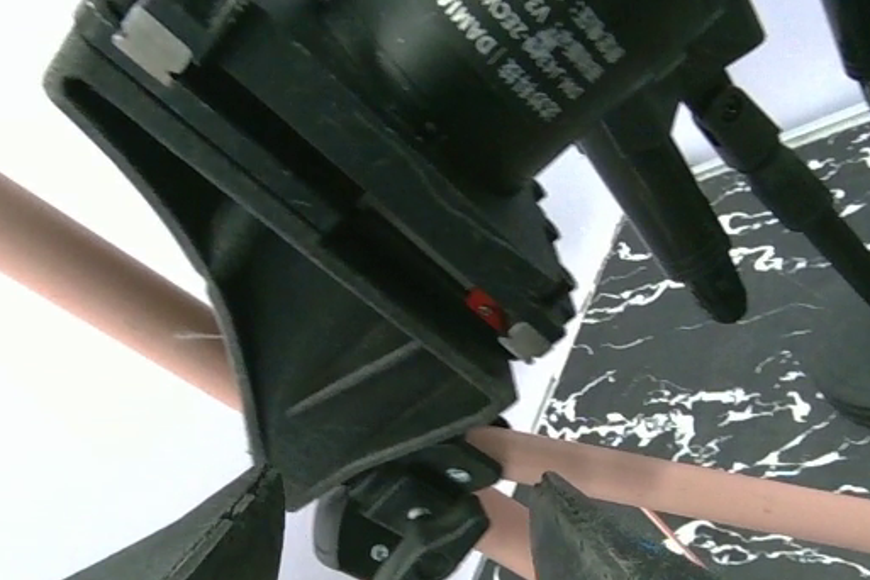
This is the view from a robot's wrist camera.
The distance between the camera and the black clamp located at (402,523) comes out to 18.3 centimetres.
